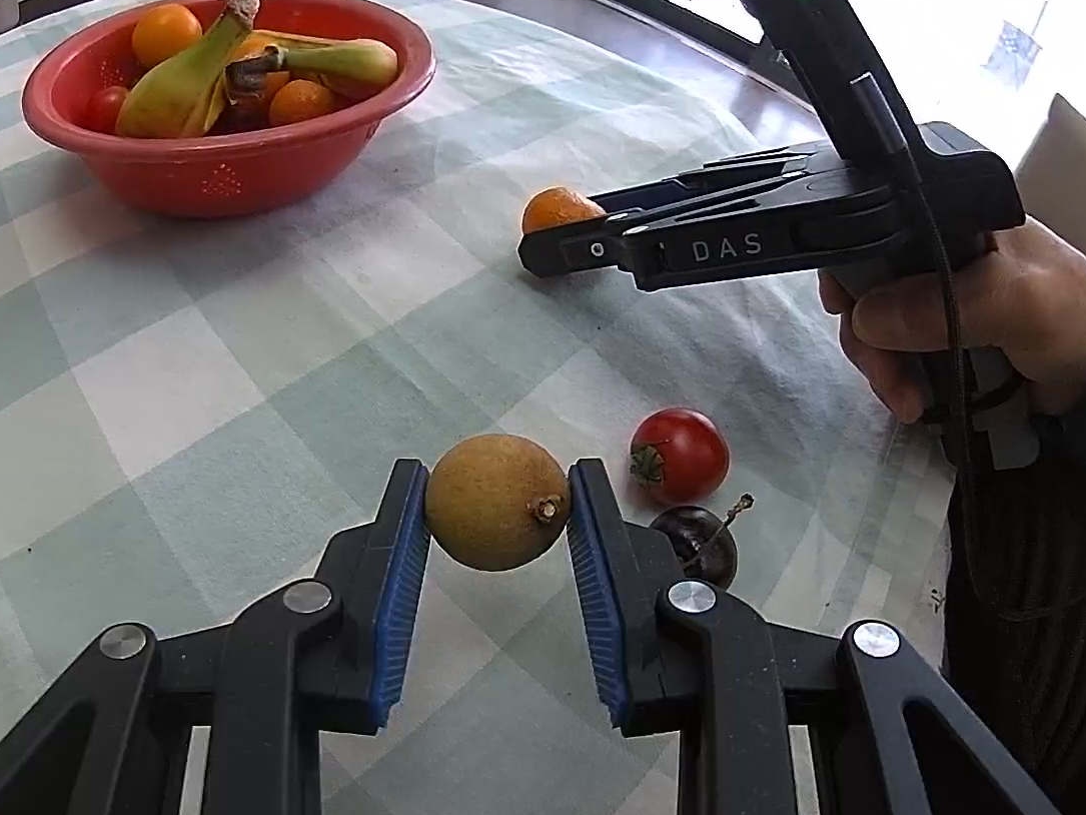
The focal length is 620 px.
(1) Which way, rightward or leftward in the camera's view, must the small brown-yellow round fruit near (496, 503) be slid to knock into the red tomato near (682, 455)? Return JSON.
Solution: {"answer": "rightward"}
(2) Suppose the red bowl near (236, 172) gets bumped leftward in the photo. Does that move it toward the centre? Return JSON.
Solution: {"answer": "no"}
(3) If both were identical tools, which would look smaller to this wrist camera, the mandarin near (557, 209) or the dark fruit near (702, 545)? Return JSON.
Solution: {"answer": "the mandarin"}
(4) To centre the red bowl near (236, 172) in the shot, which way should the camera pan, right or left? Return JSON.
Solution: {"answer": "left"}
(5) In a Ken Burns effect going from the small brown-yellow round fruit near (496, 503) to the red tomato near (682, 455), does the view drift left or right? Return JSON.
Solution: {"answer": "right"}
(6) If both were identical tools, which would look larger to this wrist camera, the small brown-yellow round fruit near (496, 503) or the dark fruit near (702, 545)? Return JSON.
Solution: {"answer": "the small brown-yellow round fruit"}
